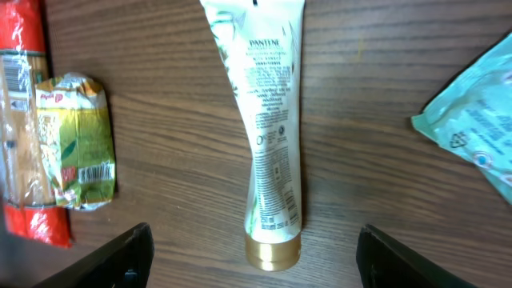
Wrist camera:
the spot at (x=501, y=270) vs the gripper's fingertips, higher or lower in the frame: lower
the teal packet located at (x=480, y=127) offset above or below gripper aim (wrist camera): up: 1.4 cm
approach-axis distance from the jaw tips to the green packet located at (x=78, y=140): 16.2 cm
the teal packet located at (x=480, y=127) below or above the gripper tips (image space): above
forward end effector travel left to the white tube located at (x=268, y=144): 9.2 cm
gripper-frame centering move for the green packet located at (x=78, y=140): left: 17.6 cm / down: 3.3 cm
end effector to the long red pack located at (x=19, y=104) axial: 20.2 cm
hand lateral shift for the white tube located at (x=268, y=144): right: 1.0 cm
